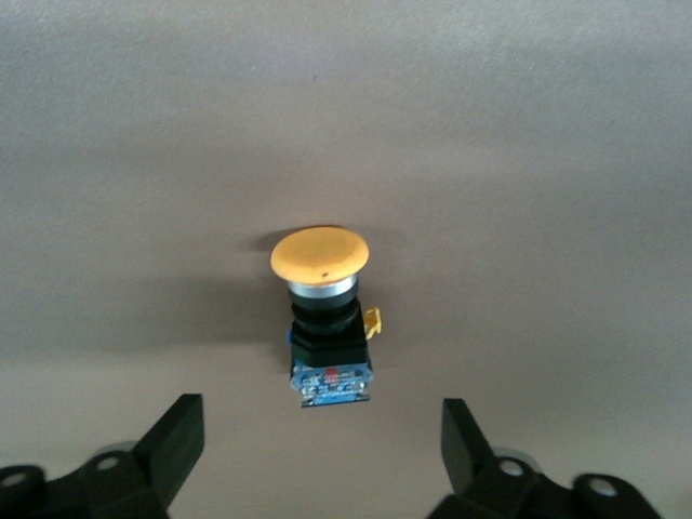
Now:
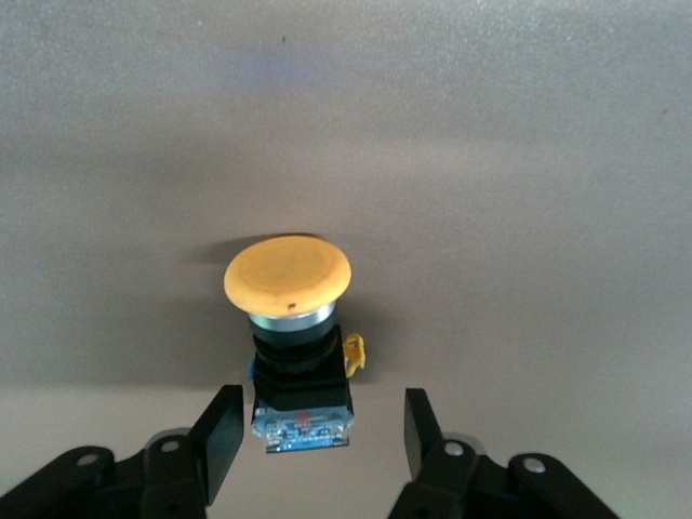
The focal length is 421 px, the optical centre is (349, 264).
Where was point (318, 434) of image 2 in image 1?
[344, 389]
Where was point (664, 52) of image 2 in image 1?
[606, 77]
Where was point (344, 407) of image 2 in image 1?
[365, 364]
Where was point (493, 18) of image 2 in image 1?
[471, 56]
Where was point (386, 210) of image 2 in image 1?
[395, 205]
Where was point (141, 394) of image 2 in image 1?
[195, 364]
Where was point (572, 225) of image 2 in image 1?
[546, 214]
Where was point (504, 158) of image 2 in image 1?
[487, 161]
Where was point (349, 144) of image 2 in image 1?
[365, 153]
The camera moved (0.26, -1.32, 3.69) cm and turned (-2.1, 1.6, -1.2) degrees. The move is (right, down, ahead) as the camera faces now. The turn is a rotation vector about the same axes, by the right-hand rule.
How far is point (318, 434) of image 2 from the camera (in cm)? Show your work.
In image 1: (344, 389)
Lens distortion: small
Without the rotation = (344, 389) rotated by (2.1, -1.6, 1.2) degrees = (330, 372)
Shift in y = 372 - 434 = -62 px
Pixels from centre = 372 - 264 = 108 px
Depth = (focal length * move down - pixels from centre * move ahead) / shift = (421 * (-1.32) - 108 * 3.69) / (-62) = (-555.72 - 398.52) / (-62) = -954.24 / (-62) = 15.4 cm
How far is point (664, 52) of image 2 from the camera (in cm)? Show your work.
In image 1: (606, 77)
Lens distortion: small
Without the rotation = (606, 77) rotated by (2.1, -1.6, 1.2) degrees = (598, 67)
Shift in x = 598 - 664 = -66 px
Pixels from centre = 598 - 349 = 249 px
Depth = (focal length * move right - pixels from centre * move ahead) / shift = (421 * 0.26 - 249 * 3.69) / (-66) = (109.46 - 918.81) / (-66) = -809.35 / (-66) = 12.3 cm
